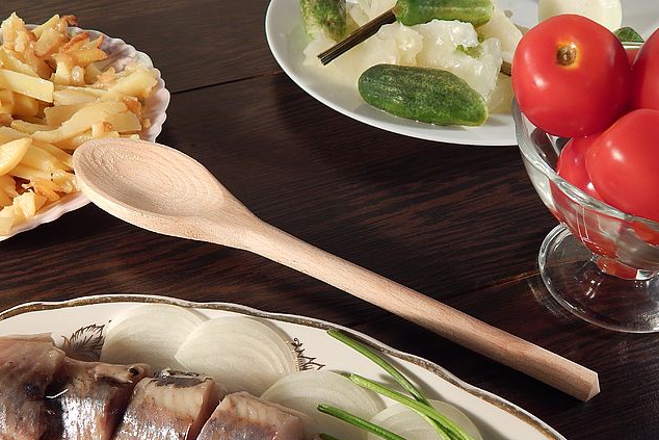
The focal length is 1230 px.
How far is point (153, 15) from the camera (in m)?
0.706
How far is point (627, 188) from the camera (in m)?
0.456
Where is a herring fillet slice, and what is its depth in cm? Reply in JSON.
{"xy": [0, 430], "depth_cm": 45.6}
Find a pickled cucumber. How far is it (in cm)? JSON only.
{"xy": [423, 95], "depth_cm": 60.4}
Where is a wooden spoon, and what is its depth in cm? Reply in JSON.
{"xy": [228, 222], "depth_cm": 53.9}
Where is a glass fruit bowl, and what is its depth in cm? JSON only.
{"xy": [615, 252], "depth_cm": 48.9}
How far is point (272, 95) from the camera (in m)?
0.650
